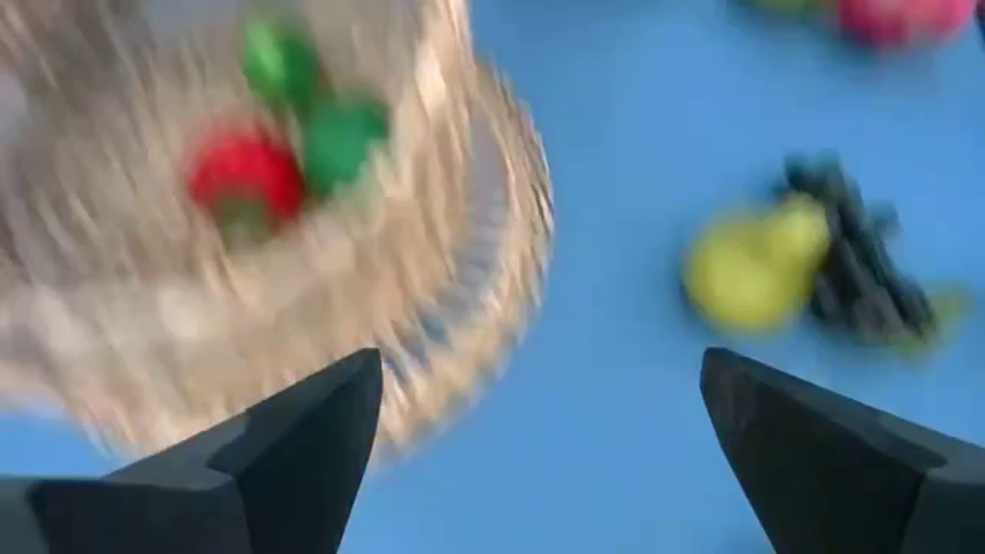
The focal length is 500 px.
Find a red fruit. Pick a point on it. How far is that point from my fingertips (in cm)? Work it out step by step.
Where the fingertips would meet: at (543, 369), depth ≈ 11.0 cm
Red fruit: at (243, 170), depth ≈ 30.7 cm
Ahead = object depth − fingertip depth = 30.7 − 11.0 = 19.7 cm
Right of the fingertips ≈ -16.7 cm
Down from the fingertips ≈ -8.9 cm
Straight-line distance = √(ahead² + right² + down²) = √(19.7² + (-16.7)² + (-8.9)²) = 27.3 cm
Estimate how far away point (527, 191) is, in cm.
37.2
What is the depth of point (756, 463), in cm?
8.7
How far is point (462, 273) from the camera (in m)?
0.35
